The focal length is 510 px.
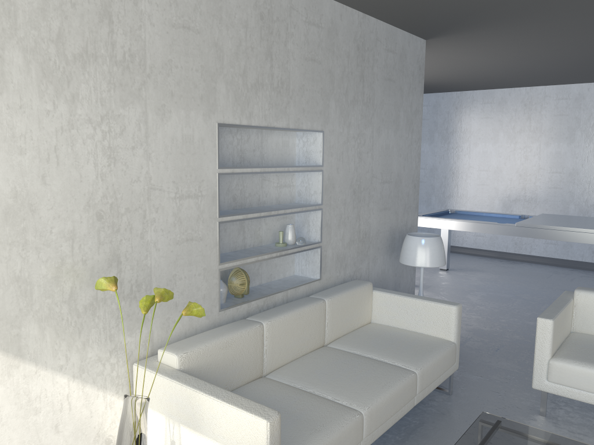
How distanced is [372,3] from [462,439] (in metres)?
2.63

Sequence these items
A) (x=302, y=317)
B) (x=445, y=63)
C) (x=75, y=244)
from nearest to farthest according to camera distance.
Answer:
(x=75, y=244), (x=302, y=317), (x=445, y=63)

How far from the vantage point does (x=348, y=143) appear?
3.58m

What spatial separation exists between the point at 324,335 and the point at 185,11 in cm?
195

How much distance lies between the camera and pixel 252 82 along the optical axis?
109 inches

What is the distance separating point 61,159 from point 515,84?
260 inches

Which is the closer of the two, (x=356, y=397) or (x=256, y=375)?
(x=356, y=397)

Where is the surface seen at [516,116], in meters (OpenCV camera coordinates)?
(3.15, -1.52, 7.37)

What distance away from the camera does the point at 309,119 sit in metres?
3.20

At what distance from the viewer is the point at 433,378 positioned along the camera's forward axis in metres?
2.95

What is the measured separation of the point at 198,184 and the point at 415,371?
1.53 m

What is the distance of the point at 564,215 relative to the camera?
233 inches

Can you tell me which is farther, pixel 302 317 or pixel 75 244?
pixel 302 317

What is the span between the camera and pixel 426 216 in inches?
231

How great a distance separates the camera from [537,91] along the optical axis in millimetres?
7173

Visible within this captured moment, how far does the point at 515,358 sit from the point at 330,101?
7.83 feet

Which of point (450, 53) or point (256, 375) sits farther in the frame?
point (450, 53)

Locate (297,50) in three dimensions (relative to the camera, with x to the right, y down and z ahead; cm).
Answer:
(0, -102, 304)

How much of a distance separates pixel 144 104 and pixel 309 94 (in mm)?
1216

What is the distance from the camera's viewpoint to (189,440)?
6.84 ft

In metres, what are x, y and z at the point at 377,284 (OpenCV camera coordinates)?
(0.64, 0.49, 4.10)

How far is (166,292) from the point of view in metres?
2.03

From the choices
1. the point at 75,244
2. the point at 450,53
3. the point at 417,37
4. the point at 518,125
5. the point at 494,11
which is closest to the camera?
the point at 75,244
